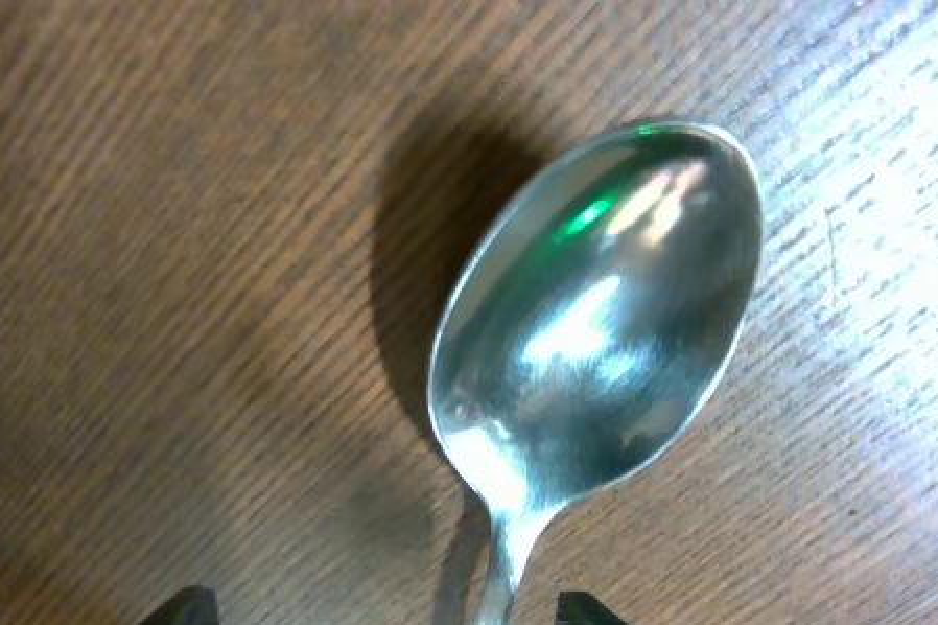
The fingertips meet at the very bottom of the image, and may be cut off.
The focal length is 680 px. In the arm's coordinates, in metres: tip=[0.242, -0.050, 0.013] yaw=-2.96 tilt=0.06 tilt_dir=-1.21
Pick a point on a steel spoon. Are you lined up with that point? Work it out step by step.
Steel spoon: pixel (581, 348)
Going straight down, the gripper lands at: (380, 515)
Error right in the image ≈ 0.028 m
Error up in the image ≈ 0.036 m
Image right, in the arm's axes = (cos(yaw), sin(yaw)) = (cos(-2.96), sin(-2.96)) = (-0.984, -0.181)
Image up, in the arm's axes = (-sin(yaw), cos(yaw)) = (0.181, -0.984)
Move = error right × image right + error up × image up = 0.028 × (-0.984, -0.181) + 0.036 × (0.181, -0.984) = (-0.021, -0.040) m
Target = tip + move = (0.242, -0.050) + (-0.021, -0.040) = (0.221, -0.090) m
Distance to move = √((-0.021)² + (-0.040)²) = 0.045 m
Lined up (within 0.02 m)? 0.045 ≥ 0.02, so no
